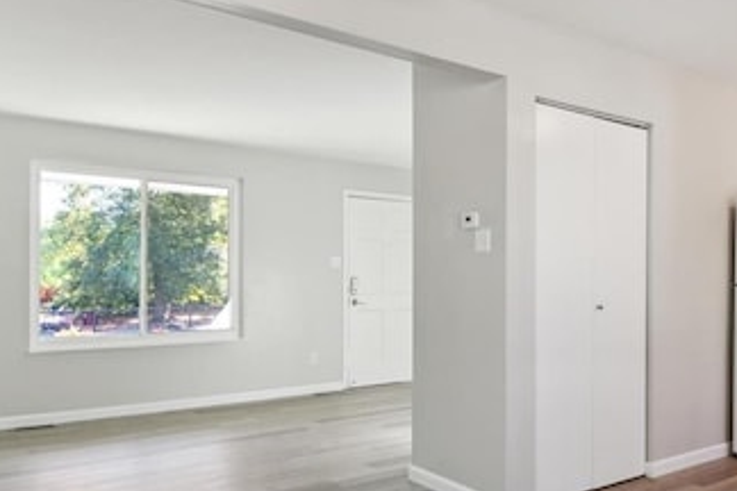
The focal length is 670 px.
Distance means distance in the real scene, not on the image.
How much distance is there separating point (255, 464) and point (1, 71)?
9.43 ft

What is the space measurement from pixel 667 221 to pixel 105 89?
3.80 metres

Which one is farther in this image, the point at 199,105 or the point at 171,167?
the point at 171,167

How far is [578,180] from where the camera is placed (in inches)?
137

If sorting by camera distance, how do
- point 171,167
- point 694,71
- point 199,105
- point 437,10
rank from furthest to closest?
1. point 171,167
2. point 199,105
3. point 694,71
4. point 437,10

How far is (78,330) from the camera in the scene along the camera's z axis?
6.15m

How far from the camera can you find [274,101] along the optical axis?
16.8 ft

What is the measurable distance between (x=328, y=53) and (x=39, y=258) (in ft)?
10.9

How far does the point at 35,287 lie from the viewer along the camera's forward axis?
5950 mm

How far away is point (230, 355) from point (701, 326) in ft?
14.3

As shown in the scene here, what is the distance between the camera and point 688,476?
3632 mm

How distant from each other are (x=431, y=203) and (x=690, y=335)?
181cm

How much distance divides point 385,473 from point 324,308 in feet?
10.7

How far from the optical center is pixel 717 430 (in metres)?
3.98

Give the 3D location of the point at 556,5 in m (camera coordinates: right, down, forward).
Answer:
(0.91, -1.15, 3.20)

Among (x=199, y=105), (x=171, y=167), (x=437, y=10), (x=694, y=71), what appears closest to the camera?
(x=437, y=10)

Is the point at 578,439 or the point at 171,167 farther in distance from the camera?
the point at 171,167

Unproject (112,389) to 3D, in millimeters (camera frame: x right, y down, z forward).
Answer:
(-2091, 1241, 6185)

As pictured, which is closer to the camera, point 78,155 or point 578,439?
point 578,439

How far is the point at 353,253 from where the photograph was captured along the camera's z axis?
291 inches

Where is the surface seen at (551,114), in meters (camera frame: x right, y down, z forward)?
(0.95, -0.67, 3.41)

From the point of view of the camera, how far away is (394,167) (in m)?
7.69

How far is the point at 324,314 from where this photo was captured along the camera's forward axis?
7158 mm
